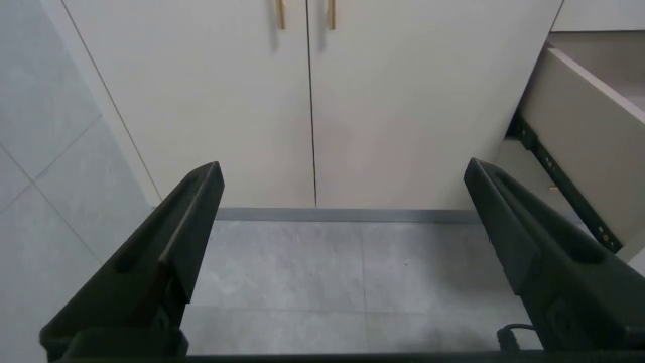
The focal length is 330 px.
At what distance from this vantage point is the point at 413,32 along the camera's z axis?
22.44 inches

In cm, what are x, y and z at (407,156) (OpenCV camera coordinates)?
(19.9, -7.0, 76.3)

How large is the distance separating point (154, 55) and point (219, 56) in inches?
4.78

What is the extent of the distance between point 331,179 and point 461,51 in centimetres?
39.7

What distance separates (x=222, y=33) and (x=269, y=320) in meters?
0.63

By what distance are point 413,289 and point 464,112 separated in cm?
45.3

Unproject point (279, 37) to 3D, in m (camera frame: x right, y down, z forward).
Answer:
(-0.075, -0.265, 0.581)

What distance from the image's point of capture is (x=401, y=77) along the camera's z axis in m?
0.63

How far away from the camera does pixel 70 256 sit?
0.63 meters

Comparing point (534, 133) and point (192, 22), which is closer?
point (192, 22)

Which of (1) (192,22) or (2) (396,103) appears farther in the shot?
(2) (396,103)

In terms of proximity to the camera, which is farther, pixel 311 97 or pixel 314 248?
pixel 314 248

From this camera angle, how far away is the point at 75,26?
0.57 meters

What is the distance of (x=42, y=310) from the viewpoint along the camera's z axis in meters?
0.57

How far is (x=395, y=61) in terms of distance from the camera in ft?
1.99

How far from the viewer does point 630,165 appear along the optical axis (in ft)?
1.44

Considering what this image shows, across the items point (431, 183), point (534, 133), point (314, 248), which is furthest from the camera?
point (314, 248)

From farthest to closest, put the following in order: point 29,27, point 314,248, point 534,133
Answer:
1. point 314,248
2. point 534,133
3. point 29,27

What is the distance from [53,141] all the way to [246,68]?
371mm

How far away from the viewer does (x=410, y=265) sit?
89.1cm

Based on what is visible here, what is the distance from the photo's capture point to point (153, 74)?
0.63 meters

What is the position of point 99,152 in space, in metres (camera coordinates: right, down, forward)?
(-0.474, -0.073, 0.694)

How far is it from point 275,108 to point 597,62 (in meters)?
0.67
